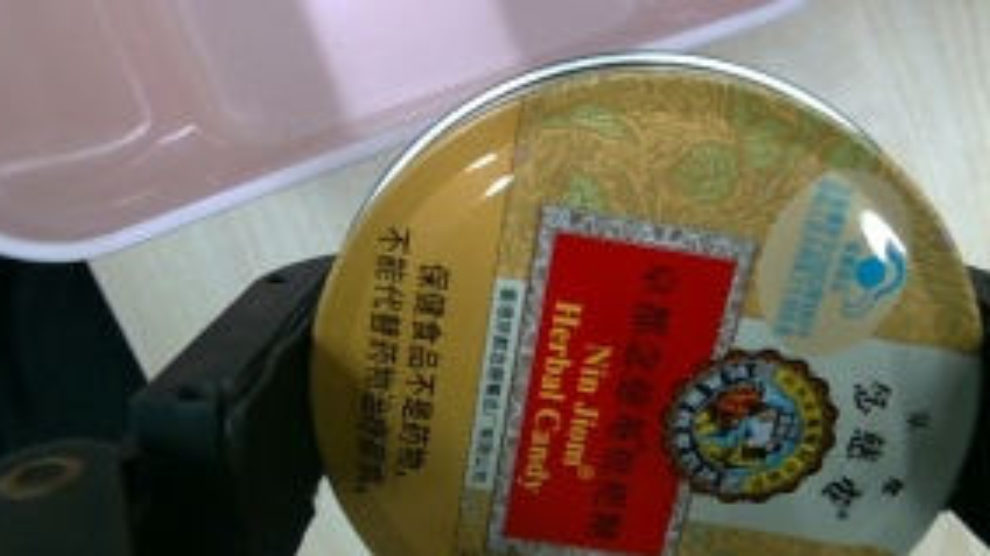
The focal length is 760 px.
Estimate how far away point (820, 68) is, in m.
0.250
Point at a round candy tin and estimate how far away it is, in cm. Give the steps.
Position in the image: (645, 333)
Edge pixels: (313, 361), (977, 361)
Size in pixels = 977 - 313 = 664 px
Actual size ≈ 6.1 cm
Distance from the camera = focal length × actual size / size in pixels = 760 × 6.1 / 664 = 7.0 cm
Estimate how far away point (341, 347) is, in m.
0.070
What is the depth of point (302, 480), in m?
0.073
